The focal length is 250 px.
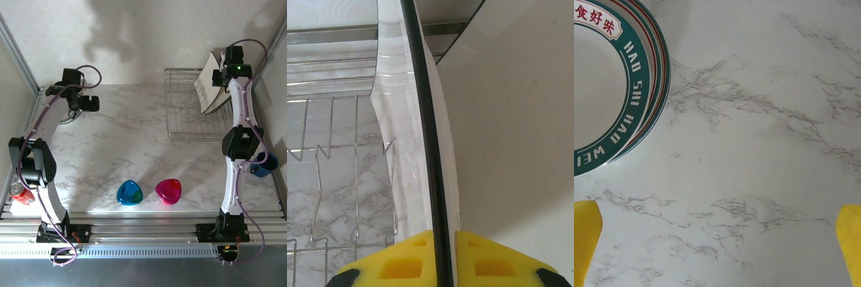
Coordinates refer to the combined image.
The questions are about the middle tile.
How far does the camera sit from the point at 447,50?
0.810ft

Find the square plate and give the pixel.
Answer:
(402, 120)

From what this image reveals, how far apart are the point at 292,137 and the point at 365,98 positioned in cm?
10.1

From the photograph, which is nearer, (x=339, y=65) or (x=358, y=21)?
(x=358, y=21)

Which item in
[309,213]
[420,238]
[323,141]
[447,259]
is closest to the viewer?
[447,259]

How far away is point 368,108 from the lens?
0.32 m

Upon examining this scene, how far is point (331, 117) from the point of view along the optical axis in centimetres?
32.1

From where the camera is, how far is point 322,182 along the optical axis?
303mm

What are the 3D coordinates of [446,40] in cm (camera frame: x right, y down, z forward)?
(1.6, -10.0, 24.0)

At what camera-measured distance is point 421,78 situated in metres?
0.07

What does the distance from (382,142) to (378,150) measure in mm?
13

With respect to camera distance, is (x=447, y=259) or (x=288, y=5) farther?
(x=288, y=5)

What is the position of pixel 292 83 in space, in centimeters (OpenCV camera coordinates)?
(-15.9, -7.0, 29.7)

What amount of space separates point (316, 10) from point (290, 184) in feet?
0.65

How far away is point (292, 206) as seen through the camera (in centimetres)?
29.6

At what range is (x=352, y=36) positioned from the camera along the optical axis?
0.23 meters

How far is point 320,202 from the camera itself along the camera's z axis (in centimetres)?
29.7
